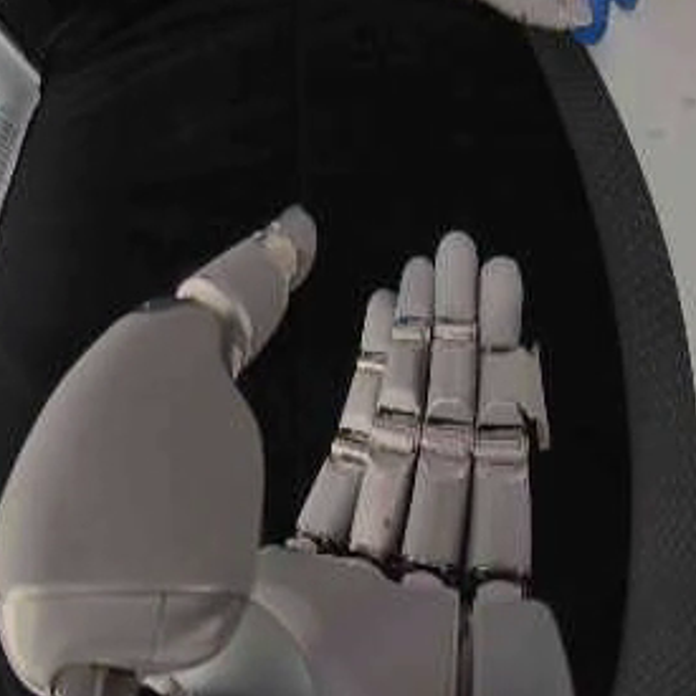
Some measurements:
what is distance of pixel <8, 396> to the camera
Measure in inches. Reply in plain English.
Answer:
Depth: 26.3 inches.
what is distance of pixel <191, 115> to the camera
Measure in inches. Reply in plain English.
Answer:
Depth: 31.1 inches.
what is distance of pixel <36, 11> to the camera
Measure in inches. Reply in plain English.
Answer:
Depth: 30.9 inches.
what is distance of pixel <277, 122> to the camera
Measure in inches. Reply in plain English.
Answer:
Depth: 28.1 inches.
